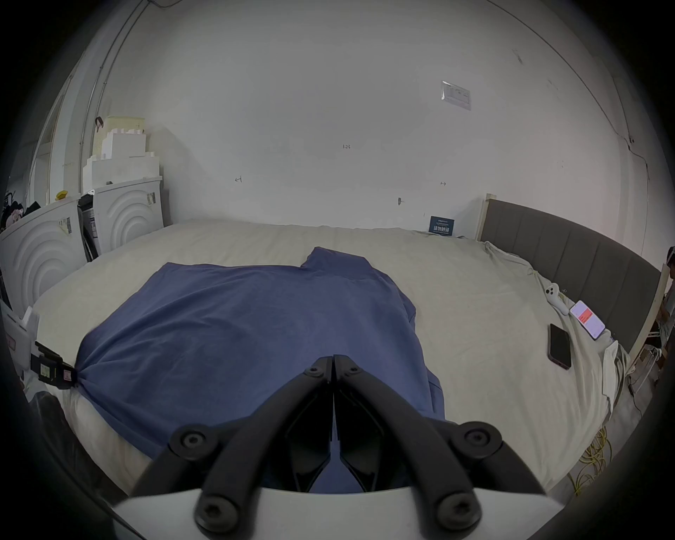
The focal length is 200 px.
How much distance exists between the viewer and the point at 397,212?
1116mm

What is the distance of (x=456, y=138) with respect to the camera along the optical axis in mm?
910

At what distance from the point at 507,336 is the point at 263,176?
127.1 centimetres

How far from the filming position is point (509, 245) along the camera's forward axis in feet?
2.578

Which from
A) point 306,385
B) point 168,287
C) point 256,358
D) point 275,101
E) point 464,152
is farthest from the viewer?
point 464,152

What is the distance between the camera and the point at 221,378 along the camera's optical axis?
0.212 m

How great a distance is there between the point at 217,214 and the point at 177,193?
0.399 m

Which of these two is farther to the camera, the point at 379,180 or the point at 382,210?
the point at 382,210

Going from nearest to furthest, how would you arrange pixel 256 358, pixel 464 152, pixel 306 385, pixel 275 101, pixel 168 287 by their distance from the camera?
pixel 306 385 < pixel 256 358 < pixel 168 287 < pixel 275 101 < pixel 464 152

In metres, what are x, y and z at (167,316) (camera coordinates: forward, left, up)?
(0.285, 0.325, -0.087)

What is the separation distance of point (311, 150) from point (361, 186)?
1.149 feet

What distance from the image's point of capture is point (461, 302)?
0.427m

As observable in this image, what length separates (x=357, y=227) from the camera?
115.4cm

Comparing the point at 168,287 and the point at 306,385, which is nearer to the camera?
the point at 306,385

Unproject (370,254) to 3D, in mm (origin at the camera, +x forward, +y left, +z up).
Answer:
(671, -110, 54)

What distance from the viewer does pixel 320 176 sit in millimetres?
1038

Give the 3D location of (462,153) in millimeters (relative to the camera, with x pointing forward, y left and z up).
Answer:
(945, -769, 725)

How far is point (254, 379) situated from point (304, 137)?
1.141 meters

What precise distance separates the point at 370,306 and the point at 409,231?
31.43 inches

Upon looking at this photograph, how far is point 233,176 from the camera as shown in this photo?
102.2 centimetres

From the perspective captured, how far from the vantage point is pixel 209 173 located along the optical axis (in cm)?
100.4

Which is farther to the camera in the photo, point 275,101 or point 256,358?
point 275,101

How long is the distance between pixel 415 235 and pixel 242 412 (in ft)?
3.326
